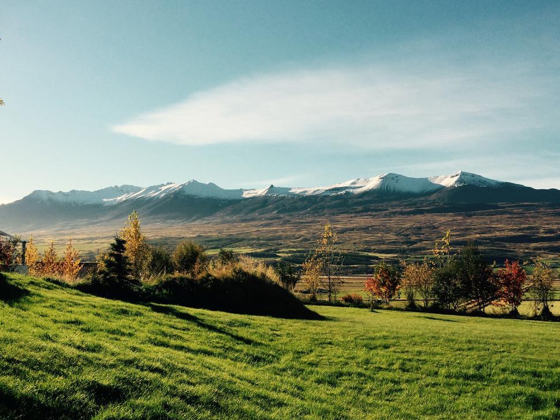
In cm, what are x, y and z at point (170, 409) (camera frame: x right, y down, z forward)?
(-216, 392, 704)

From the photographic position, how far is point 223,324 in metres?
17.3

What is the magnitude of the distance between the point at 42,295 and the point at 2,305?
3085 mm

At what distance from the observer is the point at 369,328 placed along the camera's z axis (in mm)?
20022

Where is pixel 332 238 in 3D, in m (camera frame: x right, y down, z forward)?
(8.82, 4.90, 62.03)

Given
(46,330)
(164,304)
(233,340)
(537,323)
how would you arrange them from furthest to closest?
(537,323) → (164,304) → (233,340) → (46,330)

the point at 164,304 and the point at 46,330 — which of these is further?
the point at 164,304

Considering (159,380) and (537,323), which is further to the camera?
(537,323)

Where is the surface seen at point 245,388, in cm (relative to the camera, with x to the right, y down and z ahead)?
(-90, 458, 925)

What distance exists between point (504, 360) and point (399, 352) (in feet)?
12.5

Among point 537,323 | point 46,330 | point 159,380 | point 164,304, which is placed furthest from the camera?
point 537,323

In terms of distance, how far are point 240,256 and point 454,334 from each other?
21494 millimetres

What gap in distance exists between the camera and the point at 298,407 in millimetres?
9016

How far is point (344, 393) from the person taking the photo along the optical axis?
35.7 ft

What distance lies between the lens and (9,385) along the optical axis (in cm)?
598

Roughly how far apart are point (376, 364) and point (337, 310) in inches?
865

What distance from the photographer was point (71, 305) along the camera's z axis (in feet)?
46.8

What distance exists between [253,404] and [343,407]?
108 inches

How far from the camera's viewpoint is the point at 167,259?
51688mm

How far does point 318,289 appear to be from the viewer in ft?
260

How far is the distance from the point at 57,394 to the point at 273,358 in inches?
320

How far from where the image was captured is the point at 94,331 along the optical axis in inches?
444

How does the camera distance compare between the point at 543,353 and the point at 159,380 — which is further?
the point at 543,353
